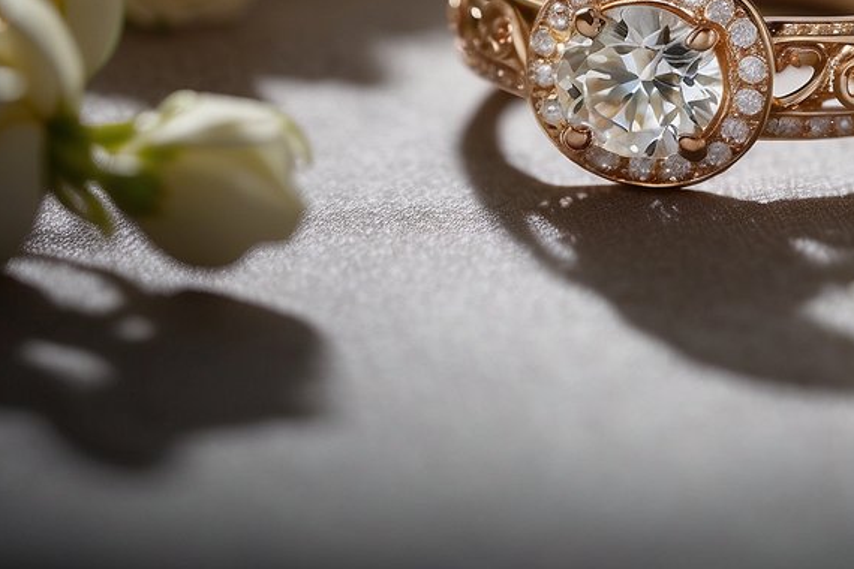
Measured in 3D, the distance from the prong setting seen at <650, 72> to the rose gold ring seen at <704, 38> is 0.3cm.
